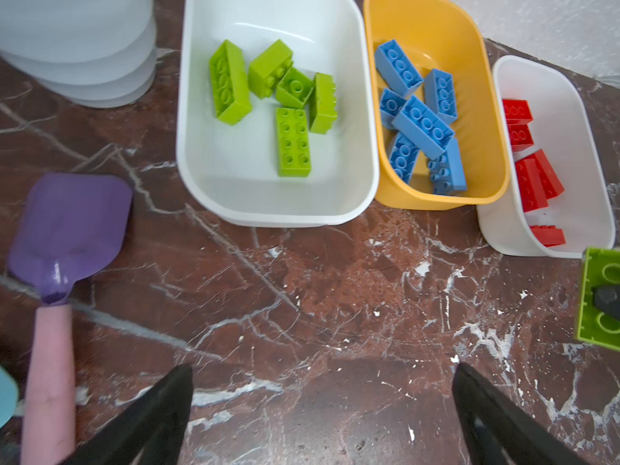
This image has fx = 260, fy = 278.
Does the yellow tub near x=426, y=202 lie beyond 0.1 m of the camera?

yes

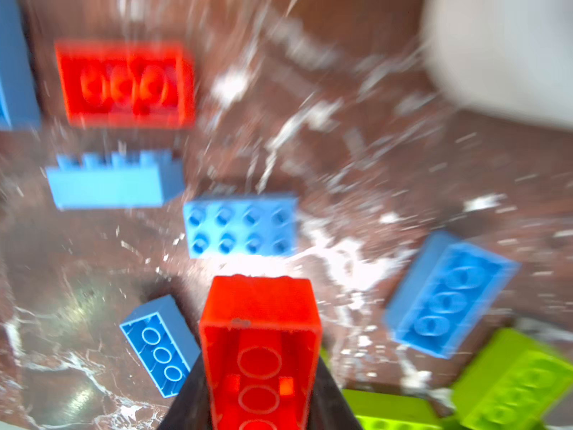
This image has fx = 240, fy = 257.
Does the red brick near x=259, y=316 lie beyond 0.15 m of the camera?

no

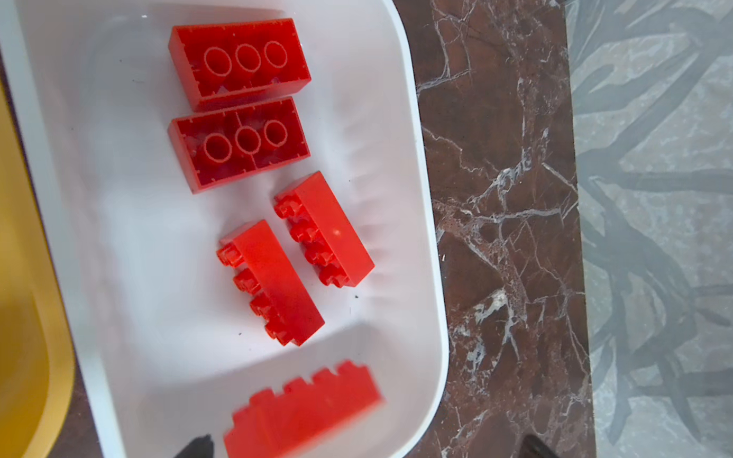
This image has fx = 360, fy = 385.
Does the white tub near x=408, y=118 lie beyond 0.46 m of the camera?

no

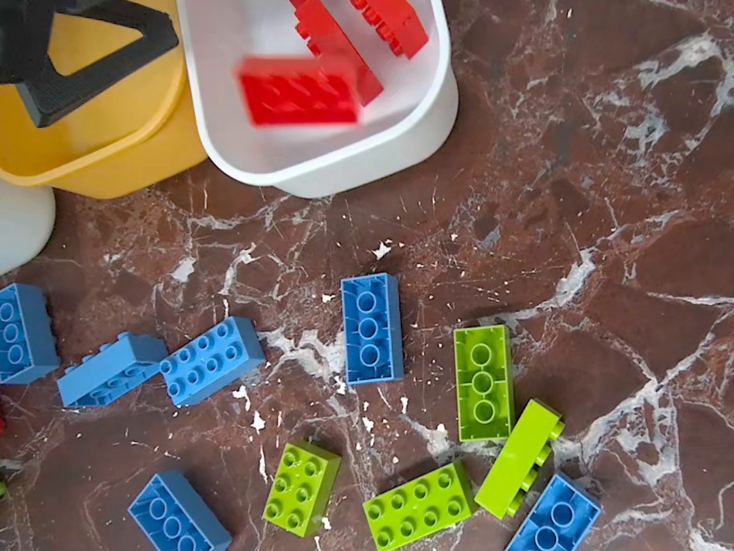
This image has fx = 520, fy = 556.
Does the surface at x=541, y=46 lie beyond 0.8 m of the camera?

no

